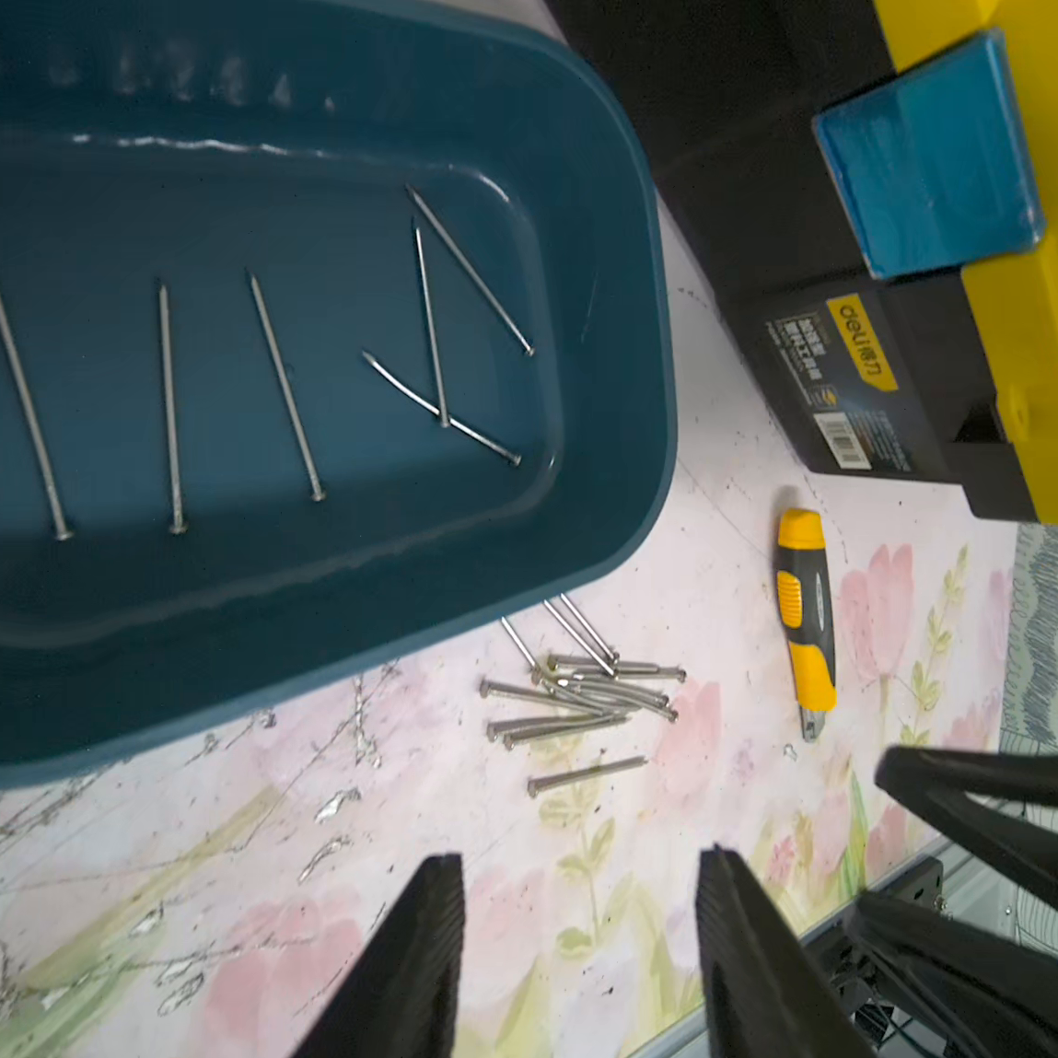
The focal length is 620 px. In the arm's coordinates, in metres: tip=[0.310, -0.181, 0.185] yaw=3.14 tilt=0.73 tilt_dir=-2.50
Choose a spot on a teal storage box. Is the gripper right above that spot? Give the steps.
Teal storage box: pixel (183, 144)
Where the gripper would land: (315, 662)
Error right in the picture ≈ -0.037 m
Error up in the picture ≈ 0.158 m
Picture right, in the arm's axes = (cos(yaw), sin(yaw)) = (cos(3.14), sin(3.14)) = (-1.000, 0.002)
Picture up, in the arm's axes = (-sin(yaw), cos(yaw)) = (-0.002, -1.000)
Move = error right × picture right + error up × picture up = -0.037 × (-1.000, 0.002) + 0.158 × (-0.002, -1.000) = (0.037, -0.158) m
New position = tip + move = (0.310, -0.181) + (0.037, -0.158) = (0.347, -0.339) m
Distance to move = √(0.037² + (-0.158)²) = 0.162 m
Lined up (within 0.02 m)? 0.162 ≥ 0.02, so no
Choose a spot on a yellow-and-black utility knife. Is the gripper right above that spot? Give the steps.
Yellow-and-black utility knife: pixel (804, 581)
Where the gripper would land: (315, 662)
Error right in the picture ≈ 0.276 m
Error up in the picture ≈ 0.009 m
Picture right, in the arm's axes = (cos(yaw), sin(yaw)) = (cos(3.14), sin(3.14)) = (-1.000, 0.002)
Picture up, in the arm's axes = (-sin(yaw), cos(yaw)) = (-0.002, -1.000)
Move = error right × picture right + error up × picture up = 0.276 × (-1.000, 0.002) + 0.009 × (-0.002, -1.000) = (-0.276, -0.008) m
New position = tip + move = (0.310, -0.181) + (-0.276, -0.008) = (0.034, -0.189) m
Distance to move = √((-0.276)² + (-0.008)²) = 0.276 m
Lined up (within 0.02 m)? 0.276 ≥ 0.02, so no
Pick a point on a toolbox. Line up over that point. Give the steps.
Toolbox: pixel (963, 186)
Where the gripper would land: (315, 662)
Error right in the picture ≈ 0.170 m
Error up in the picture ≈ 0.151 m
Picture right, in the arm's axes = (cos(yaw), sin(yaw)) = (cos(3.14), sin(3.14)) = (-1.000, 0.002)
Picture up, in the arm's axes = (-sin(yaw), cos(yaw)) = (-0.002, -1.000)
Move = error right × picture right + error up × picture up = 0.170 × (-1.000, 0.002) + 0.151 × (-0.002, -1.000) = (-0.170, -0.151) m
New position = tip + move = (0.310, -0.181) + (-0.170, -0.151) = (0.140, -0.332) m
Distance to move = √((-0.170)² + (-0.151)²) = 0.227 m
Lined up before moving (within 0.02 m)? 0.227 ≥ 0.02, so no
